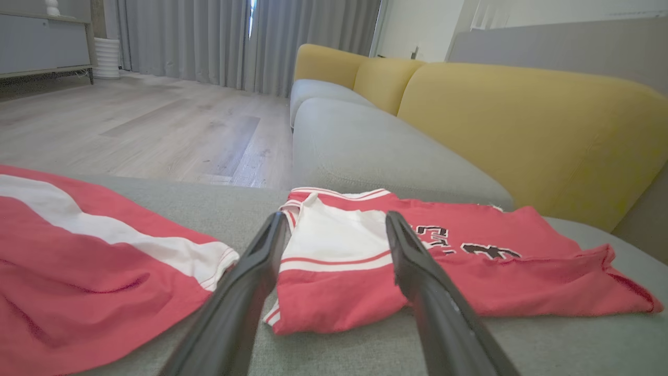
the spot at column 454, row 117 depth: 103 centimetres
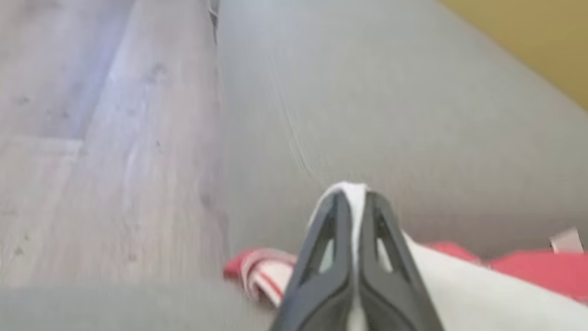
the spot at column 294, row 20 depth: 84 centimetres
